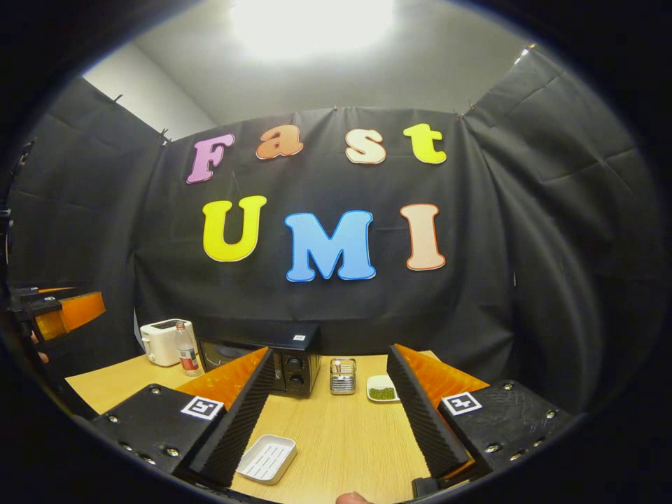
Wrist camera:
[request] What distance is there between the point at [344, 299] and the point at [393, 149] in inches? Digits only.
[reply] 30.5
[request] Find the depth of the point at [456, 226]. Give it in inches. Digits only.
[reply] 32.4
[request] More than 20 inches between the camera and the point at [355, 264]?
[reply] Yes
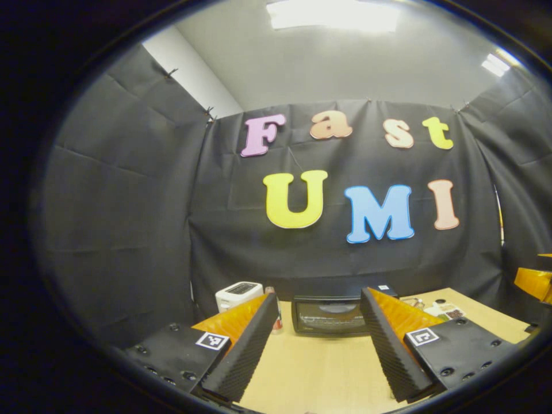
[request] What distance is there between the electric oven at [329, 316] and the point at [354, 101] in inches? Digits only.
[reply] 58.7
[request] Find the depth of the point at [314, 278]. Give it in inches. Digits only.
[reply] 34.2
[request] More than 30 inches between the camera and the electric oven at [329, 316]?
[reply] No
